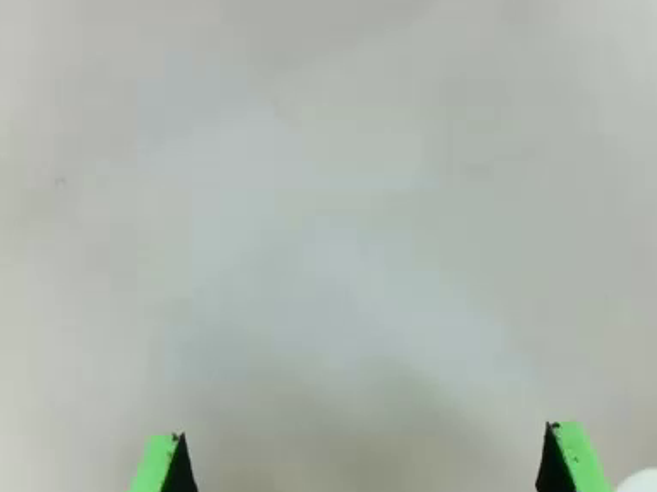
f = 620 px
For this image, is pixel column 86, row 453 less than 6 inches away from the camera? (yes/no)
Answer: No
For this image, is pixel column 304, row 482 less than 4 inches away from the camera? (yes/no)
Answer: No
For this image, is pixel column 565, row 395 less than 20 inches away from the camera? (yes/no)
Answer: Yes
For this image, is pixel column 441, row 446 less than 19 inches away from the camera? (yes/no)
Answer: Yes
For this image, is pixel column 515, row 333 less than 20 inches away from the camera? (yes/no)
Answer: Yes
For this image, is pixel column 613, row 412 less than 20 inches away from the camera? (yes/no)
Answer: Yes
